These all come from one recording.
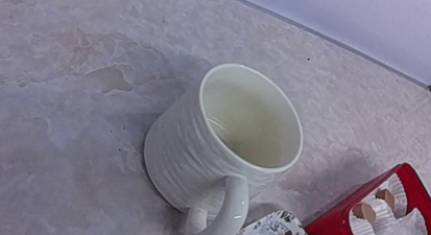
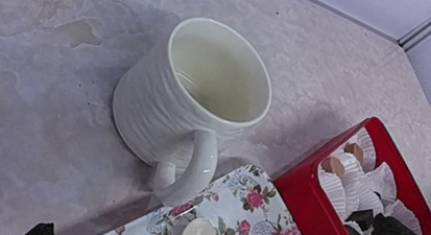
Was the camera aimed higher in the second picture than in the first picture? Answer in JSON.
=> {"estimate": "no"}
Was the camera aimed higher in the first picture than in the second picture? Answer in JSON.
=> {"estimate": "yes"}
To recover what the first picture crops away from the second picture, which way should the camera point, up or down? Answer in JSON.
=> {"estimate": "down"}
